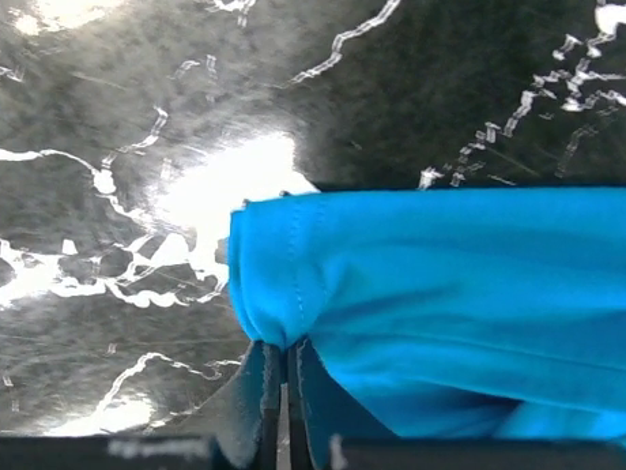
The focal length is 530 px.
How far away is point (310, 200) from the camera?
0.459 feet

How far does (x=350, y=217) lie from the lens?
138 mm

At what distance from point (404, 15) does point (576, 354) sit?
9.5cm

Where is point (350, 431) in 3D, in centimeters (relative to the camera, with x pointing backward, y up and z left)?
(-7.8, -2.9, -0.6)

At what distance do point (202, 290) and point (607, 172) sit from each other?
0.374ft

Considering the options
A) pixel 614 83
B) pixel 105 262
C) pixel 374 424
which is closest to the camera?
pixel 374 424

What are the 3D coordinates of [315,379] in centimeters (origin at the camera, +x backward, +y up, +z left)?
(-10.4, -2.8, 0.0)

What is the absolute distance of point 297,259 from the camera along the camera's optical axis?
0.137 m

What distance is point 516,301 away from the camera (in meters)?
0.137

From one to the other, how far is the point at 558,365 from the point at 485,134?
0.063 meters

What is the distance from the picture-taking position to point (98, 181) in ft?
0.496

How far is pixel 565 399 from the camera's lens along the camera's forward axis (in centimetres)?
13.7

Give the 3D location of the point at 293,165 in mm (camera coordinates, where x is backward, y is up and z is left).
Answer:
(-144, 18, 5)

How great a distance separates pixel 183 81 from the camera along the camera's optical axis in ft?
0.456

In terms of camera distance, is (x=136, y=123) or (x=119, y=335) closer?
(x=136, y=123)

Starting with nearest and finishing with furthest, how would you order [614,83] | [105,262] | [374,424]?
[374,424]
[614,83]
[105,262]

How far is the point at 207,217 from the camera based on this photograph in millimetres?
152

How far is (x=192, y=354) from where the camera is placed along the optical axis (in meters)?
0.169

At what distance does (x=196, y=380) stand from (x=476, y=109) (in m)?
0.117

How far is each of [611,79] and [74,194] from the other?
0.143 metres

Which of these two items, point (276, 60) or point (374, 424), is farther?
point (276, 60)

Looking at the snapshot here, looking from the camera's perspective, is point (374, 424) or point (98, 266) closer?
point (374, 424)

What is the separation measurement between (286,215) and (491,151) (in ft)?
0.177
